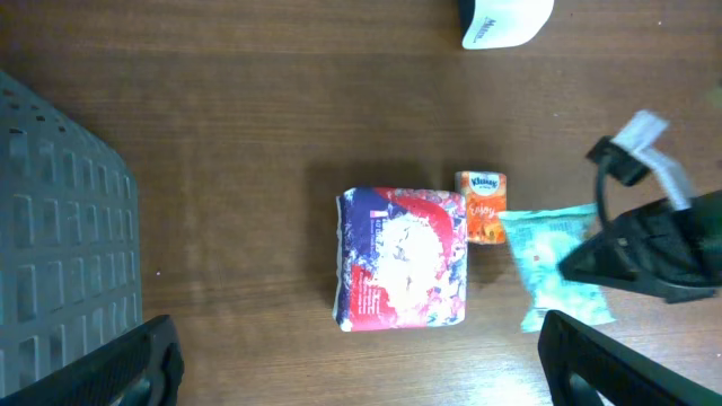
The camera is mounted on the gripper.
Operator: Is the grey crate seen at column 71, row 306 on the gripper's right or left side?
Robot: Going by the photo, left.
Operator: How far forward, along the gripper's axis, is the grey crate seen at column 71, row 306 from the tips of the jaws?
Robot: Around 10.5 cm forward.
